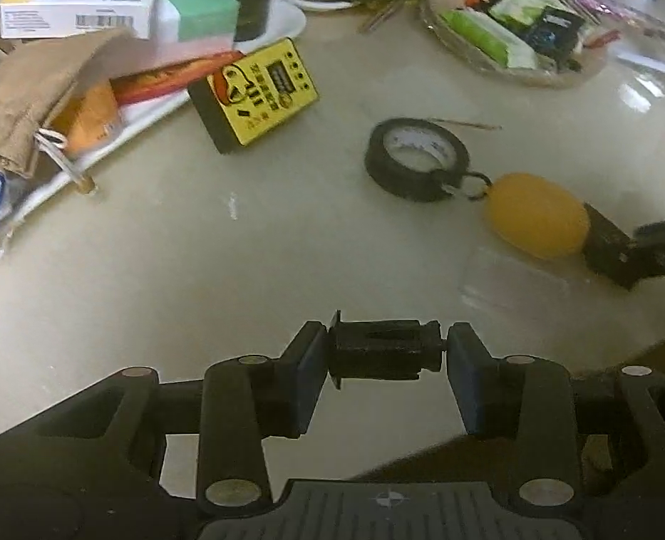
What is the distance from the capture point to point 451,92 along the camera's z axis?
450 millimetres

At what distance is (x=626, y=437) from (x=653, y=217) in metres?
0.387

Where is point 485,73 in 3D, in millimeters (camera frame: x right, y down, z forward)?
(150, -194, 482)

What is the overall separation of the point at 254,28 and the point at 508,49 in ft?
0.792

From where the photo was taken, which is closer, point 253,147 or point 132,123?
point 132,123

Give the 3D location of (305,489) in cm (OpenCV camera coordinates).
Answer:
(-0.4, 2.9, 6.5)

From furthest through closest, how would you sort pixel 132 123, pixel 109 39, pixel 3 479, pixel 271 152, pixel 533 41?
pixel 533 41
pixel 271 152
pixel 132 123
pixel 109 39
pixel 3 479

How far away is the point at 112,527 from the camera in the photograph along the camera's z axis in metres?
0.057

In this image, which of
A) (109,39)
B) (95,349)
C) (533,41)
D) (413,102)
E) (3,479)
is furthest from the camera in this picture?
(533,41)

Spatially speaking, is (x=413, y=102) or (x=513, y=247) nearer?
(x=513, y=247)

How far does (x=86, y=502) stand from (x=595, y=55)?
0.630m

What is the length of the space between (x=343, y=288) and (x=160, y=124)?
7.44 inches

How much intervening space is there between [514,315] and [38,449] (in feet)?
0.915

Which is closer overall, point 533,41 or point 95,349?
point 95,349

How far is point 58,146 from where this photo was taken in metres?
0.256

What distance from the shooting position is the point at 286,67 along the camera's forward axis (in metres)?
0.361

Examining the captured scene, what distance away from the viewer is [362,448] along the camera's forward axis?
24.2cm

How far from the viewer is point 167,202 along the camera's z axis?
32.0cm

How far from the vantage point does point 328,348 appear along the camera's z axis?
0.136 m

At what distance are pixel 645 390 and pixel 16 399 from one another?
0.262 m

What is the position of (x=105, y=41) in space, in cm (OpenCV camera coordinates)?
(-14.1, -13.3, 27.8)

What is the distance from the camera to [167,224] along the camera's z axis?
1.017 ft

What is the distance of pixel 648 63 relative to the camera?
551mm
